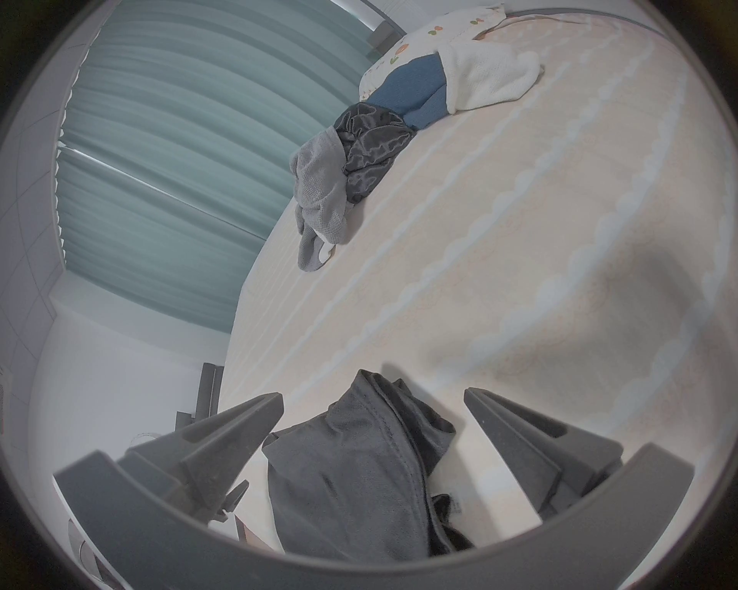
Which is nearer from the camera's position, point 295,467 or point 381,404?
point 381,404

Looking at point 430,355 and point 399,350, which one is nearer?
point 430,355

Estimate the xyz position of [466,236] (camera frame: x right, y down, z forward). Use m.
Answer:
(0.081, -0.049, 0.151)

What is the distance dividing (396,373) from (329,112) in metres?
1.512

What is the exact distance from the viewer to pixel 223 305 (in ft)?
6.430

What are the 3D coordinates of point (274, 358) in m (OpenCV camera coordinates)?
(-0.194, 0.130, 0.379)

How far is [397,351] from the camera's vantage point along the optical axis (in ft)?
0.546

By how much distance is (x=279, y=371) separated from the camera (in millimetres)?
340

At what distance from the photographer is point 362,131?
0.929ft

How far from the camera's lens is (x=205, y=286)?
1.710 metres

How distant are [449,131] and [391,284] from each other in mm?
227

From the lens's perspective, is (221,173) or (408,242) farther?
(221,173)

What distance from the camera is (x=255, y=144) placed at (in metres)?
1.010

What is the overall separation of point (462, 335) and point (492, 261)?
0.057m

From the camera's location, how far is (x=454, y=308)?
0.141m

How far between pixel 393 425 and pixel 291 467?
165 millimetres

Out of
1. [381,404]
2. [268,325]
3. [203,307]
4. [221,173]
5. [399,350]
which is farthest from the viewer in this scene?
[203,307]

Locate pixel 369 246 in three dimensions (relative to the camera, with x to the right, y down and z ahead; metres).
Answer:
(0.002, -0.063, 0.252)

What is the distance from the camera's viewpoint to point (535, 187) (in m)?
0.114

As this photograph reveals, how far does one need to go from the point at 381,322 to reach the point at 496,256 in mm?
115

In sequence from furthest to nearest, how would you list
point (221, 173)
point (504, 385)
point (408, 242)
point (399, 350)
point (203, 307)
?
point (203, 307)
point (221, 173)
point (408, 242)
point (399, 350)
point (504, 385)

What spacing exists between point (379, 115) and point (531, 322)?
359 millimetres

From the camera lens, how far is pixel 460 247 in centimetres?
15.3
